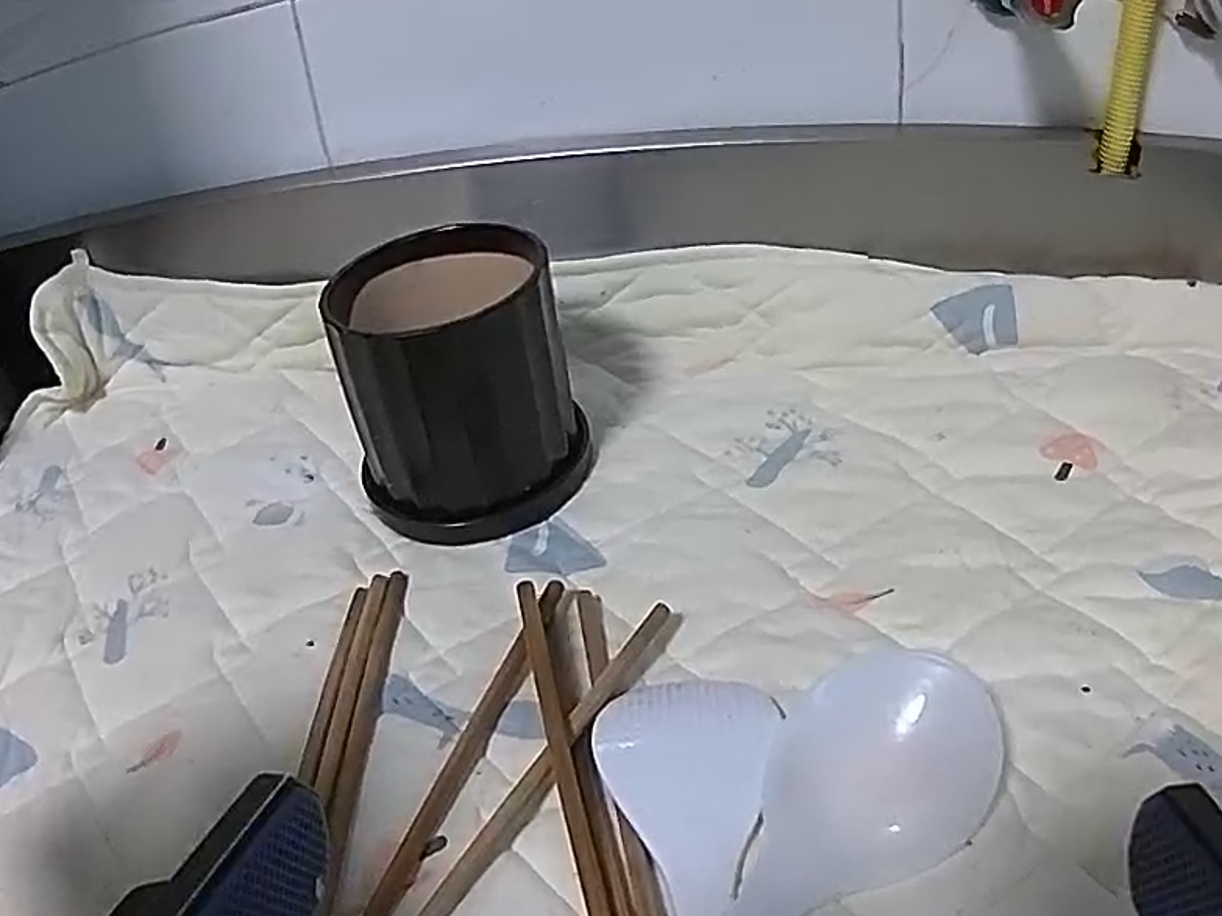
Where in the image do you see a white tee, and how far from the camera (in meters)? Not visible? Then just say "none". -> none
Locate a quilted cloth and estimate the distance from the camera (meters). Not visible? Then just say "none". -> 1030,543, 0.397 metres
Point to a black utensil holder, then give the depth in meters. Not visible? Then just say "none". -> 458,389, 0.376 metres
